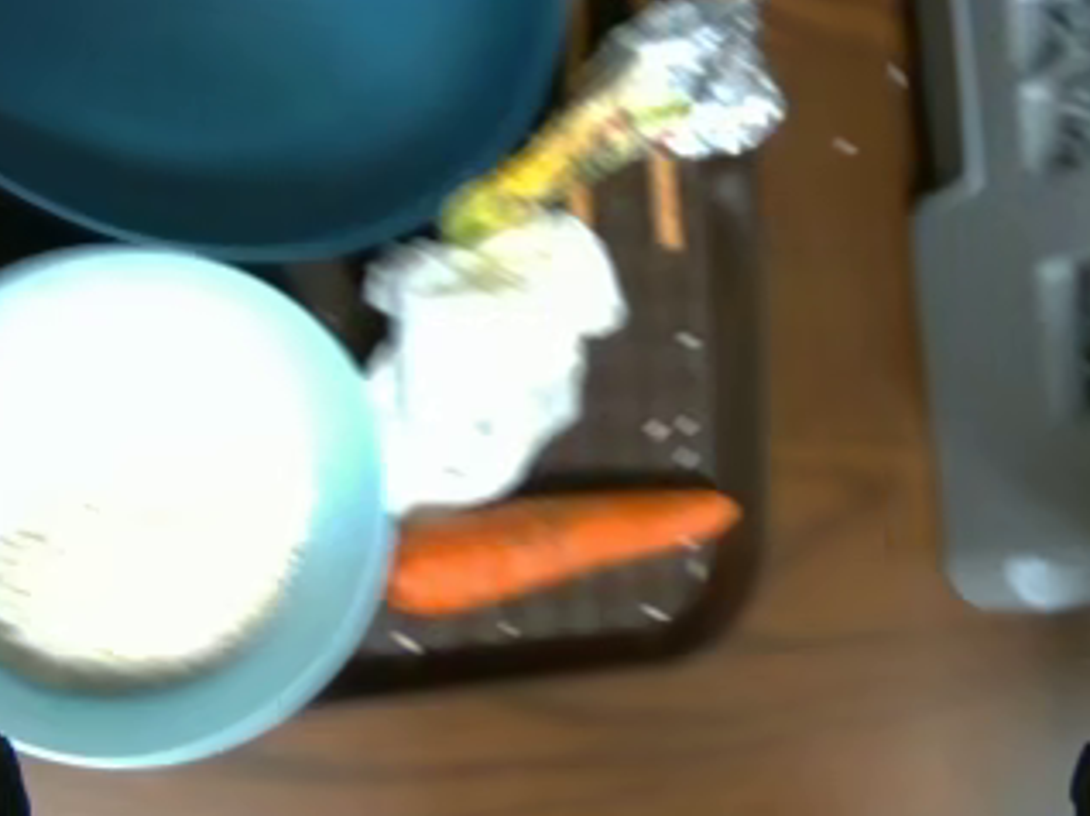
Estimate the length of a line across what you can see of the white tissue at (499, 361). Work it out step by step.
Real size ≈ 7.4 cm
Endpoints: (481, 245), (519, 482)
Size in pixels = sqrt((519 - 481)^2 + (482 - 245)^2) = 240 px
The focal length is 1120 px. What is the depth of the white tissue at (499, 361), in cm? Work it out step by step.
Distance = focal length * real size / size in pixels = 1120 * 7.4 / 240 = 34.5 cm
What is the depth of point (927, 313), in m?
0.471
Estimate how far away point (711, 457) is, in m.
0.407
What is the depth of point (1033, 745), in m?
0.486
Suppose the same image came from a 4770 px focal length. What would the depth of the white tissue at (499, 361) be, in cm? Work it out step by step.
Distance = focal length * real size / size in pixels = 4770 * 7.4 / 240 = 147.1 cm
